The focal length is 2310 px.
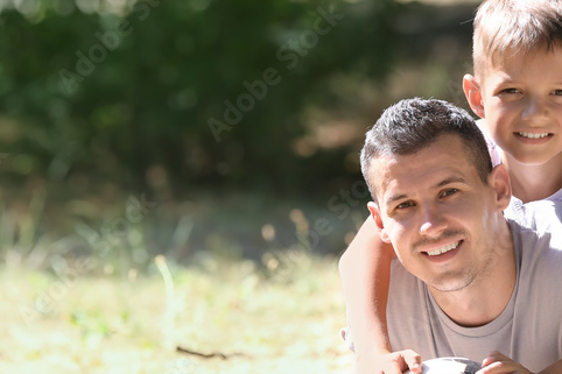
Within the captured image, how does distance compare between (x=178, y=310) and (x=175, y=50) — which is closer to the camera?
(x=178, y=310)

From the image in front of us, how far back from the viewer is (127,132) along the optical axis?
19.2 metres

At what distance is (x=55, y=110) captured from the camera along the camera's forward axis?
743 inches

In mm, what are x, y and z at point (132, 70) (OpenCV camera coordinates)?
(-1182, -927, 18412)

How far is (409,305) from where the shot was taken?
7.02 meters

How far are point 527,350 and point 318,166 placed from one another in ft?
42.6

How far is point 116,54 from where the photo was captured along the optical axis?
18.5 m

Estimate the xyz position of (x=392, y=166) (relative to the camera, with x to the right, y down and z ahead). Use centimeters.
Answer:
(31, -6, 644)

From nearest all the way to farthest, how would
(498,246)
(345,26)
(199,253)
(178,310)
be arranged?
(498,246), (178,310), (199,253), (345,26)

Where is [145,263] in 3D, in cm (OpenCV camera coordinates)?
(-85, 48, 1442)

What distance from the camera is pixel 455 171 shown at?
6.37 meters

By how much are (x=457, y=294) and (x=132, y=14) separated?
461 inches

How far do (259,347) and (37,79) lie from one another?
28.0 ft

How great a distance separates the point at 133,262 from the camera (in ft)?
47.3

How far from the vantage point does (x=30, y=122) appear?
19.6 m

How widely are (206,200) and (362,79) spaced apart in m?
1.57

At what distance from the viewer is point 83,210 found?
18.2m

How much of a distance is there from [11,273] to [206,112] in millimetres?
4772

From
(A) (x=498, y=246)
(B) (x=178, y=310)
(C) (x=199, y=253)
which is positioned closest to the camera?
(A) (x=498, y=246)

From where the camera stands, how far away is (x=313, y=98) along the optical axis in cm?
1866

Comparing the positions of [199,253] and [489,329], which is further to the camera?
[199,253]

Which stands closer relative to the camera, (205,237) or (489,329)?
(489,329)

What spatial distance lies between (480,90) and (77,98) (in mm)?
12057
